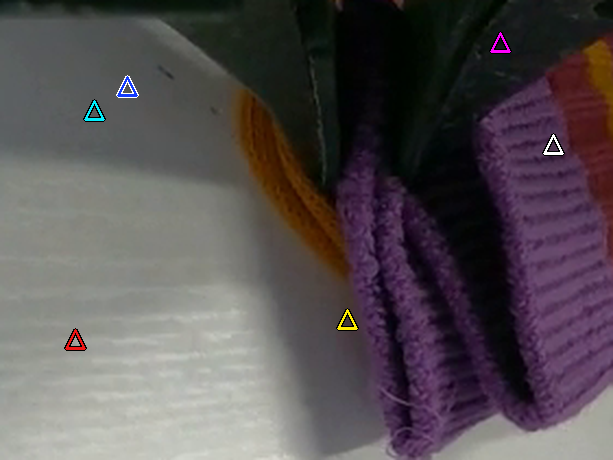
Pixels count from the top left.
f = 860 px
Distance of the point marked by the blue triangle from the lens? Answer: 137 millimeters
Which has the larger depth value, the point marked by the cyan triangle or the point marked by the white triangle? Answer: the point marked by the white triangle
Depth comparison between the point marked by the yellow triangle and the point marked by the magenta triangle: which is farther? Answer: the point marked by the yellow triangle
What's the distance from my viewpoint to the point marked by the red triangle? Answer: 122 millimeters
